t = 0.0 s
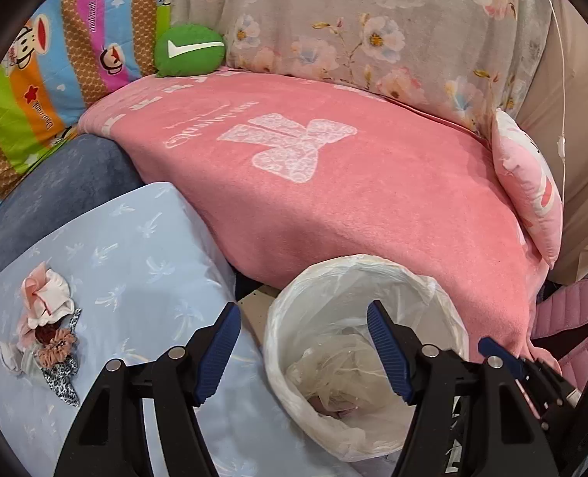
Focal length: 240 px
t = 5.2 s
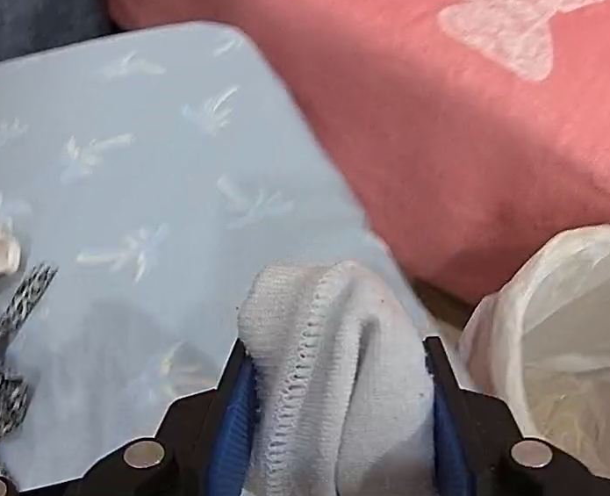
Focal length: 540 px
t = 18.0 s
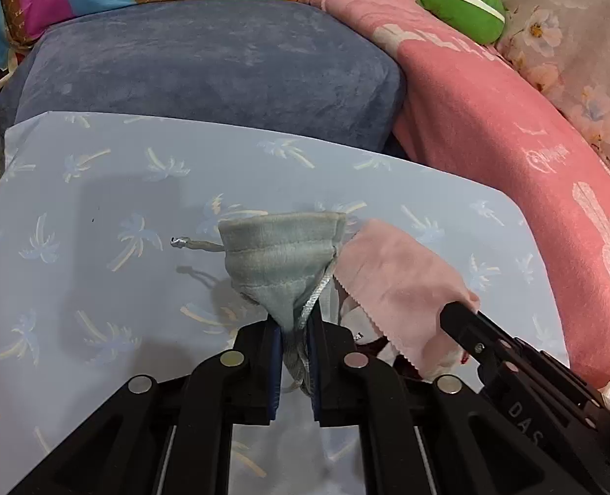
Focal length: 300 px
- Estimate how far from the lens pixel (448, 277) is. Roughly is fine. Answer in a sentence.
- From the viewpoint of this photo, pixel (448, 277) is 18 centimetres away.
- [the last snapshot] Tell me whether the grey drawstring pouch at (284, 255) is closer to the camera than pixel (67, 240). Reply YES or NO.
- YES.
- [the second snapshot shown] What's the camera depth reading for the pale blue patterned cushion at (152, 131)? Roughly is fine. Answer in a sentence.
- Seen from the camera, the pale blue patterned cushion at (152, 131) lies at a depth of 37 centimetres.
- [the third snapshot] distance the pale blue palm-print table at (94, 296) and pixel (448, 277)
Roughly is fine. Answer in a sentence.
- Taking depth into account, the pale blue palm-print table at (94, 296) and pixel (448, 277) are 24 centimetres apart.
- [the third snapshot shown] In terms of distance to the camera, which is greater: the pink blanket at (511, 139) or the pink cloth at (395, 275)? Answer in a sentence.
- Of the pink blanket at (511, 139) and the pink cloth at (395, 275), the one farther from the camera is the pink blanket.
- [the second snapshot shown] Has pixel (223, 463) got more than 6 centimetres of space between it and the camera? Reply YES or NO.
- YES.
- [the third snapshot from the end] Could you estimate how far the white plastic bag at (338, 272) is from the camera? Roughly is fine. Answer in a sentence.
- Looking through the camera, the white plastic bag at (338, 272) is about 30 centimetres away.
